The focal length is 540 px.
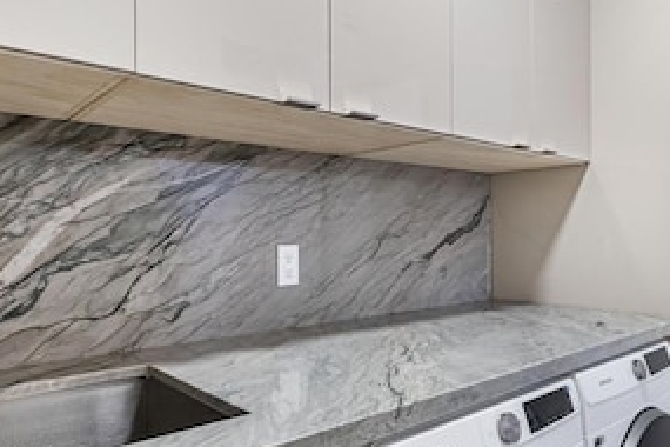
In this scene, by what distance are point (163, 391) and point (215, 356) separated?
158 mm

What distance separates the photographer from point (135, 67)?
92 cm

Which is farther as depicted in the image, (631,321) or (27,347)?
(631,321)

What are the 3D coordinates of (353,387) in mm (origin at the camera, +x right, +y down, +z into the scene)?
(35, 303, 987)

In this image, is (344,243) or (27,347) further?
(344,243)

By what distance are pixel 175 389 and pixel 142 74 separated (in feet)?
1.95

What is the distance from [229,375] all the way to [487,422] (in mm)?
505

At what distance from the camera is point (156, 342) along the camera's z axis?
1.34 metres

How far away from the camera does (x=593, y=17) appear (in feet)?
6.33

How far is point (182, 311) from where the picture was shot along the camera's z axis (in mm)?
1381

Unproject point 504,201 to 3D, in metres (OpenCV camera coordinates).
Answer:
(0.68, -0.08, 2.19)

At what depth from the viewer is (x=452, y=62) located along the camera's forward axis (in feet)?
4.76

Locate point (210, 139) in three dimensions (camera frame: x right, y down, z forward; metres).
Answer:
(-0.33, -0.22, 1.45)

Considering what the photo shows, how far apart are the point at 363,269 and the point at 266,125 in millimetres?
656

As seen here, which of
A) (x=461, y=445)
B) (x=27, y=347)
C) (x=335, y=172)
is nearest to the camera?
(x=461, y=445)

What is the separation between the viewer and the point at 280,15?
3.63ft

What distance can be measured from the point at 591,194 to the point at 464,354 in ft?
3.24

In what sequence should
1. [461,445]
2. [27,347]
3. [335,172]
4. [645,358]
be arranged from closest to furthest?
1. [461,445]
2. [27,347]
3. [645,358]
4. [335,172]

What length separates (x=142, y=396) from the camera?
1162 millimetres

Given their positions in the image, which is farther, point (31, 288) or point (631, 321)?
point (631, 321)

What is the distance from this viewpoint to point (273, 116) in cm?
122

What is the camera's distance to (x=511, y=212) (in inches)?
85.3

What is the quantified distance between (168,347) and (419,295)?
3.05 feet
